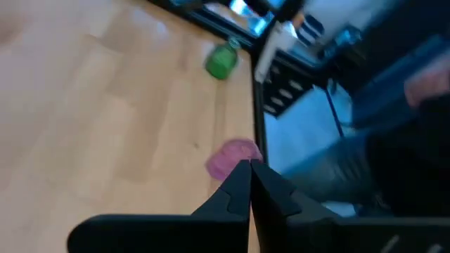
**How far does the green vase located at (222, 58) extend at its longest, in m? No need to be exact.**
That's around 0.09 m.

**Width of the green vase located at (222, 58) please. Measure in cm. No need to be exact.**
6 cm wide.

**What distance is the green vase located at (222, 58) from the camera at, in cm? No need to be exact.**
Estimated at 49 cm.

